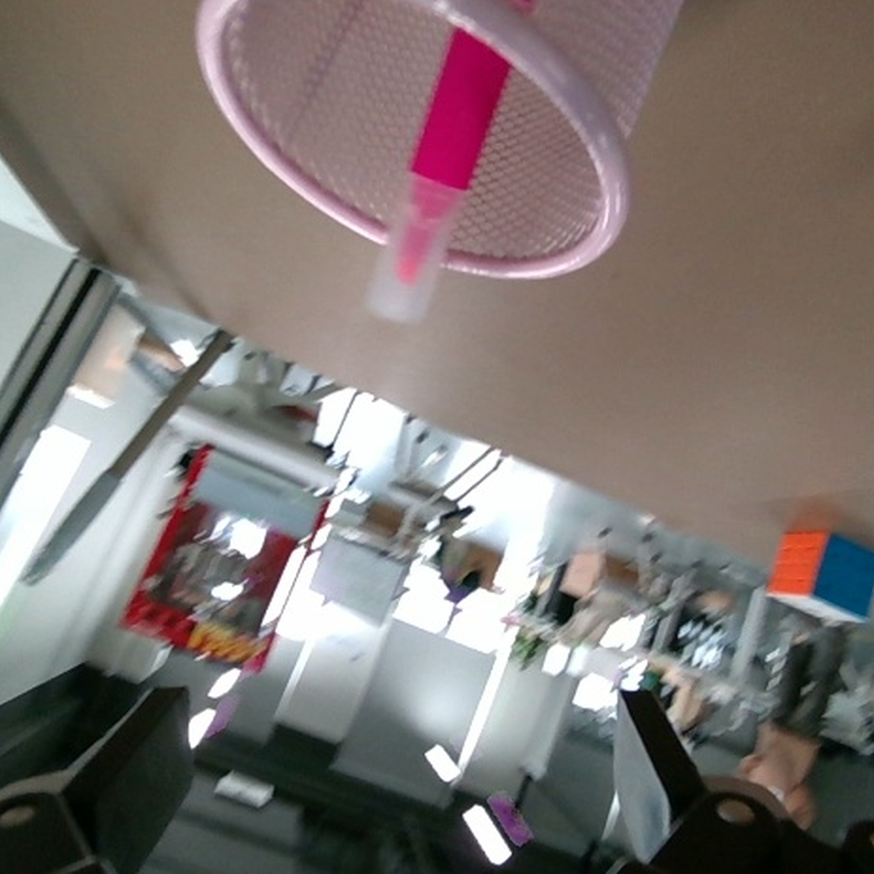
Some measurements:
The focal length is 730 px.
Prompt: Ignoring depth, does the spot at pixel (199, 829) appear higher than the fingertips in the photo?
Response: No

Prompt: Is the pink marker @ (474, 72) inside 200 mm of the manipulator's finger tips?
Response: Yes

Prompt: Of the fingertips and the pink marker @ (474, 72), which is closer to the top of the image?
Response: The pink marker @ (474, 72)

